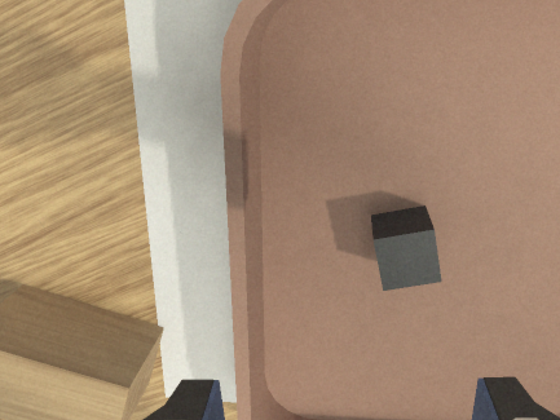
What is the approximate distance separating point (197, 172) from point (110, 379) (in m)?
0.124

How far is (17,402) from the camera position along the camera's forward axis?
11.34 inches

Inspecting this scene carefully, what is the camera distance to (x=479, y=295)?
0.922 feet

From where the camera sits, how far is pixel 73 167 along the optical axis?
28.7 centimetres

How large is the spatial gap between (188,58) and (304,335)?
180 mm

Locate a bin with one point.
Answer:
[521, 190]

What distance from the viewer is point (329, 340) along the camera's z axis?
30.9 cm

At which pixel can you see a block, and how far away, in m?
(56, 363), 0.277 m

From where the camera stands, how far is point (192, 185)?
281 millimetres

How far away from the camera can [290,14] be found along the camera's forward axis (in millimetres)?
234

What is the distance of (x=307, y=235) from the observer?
0.281 m

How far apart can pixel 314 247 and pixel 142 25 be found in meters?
0.150

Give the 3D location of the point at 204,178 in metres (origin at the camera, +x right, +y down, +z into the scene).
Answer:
(-0.042, -0.018, 0.279)

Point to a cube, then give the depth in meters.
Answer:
(405, 248), 0.241 meters

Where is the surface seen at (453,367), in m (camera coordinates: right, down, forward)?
(0.114, 0.104, 0.305)

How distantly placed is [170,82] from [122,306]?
0.152 meters

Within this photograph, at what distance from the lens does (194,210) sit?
0.287 meters
